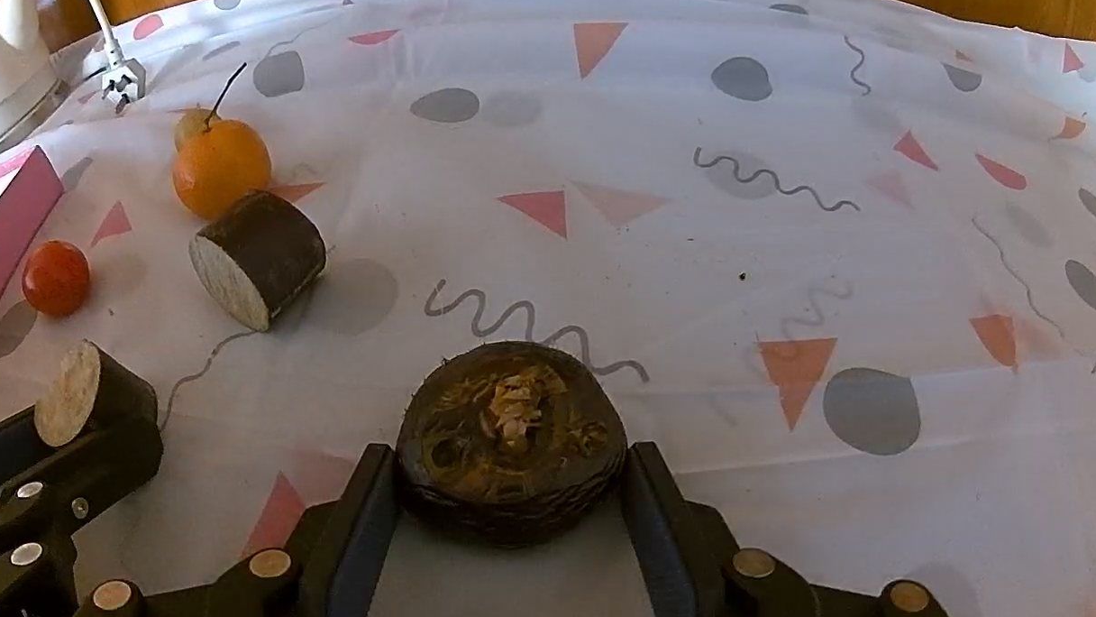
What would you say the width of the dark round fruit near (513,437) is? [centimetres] About 4.5 cm.
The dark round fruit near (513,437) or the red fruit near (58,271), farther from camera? The red fruit.
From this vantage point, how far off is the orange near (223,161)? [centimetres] About 18.0 cm.
